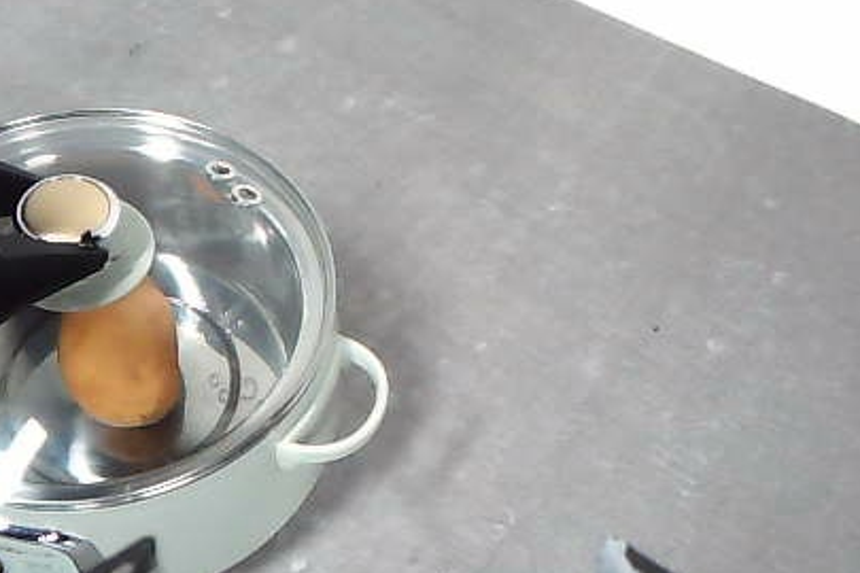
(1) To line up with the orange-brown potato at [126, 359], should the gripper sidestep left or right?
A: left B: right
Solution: A: left
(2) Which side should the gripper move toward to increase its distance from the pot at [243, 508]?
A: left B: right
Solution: B: right
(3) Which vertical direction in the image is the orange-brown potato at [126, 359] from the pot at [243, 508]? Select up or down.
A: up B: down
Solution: A: up
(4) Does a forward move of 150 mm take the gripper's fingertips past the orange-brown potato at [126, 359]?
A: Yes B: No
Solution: B: No
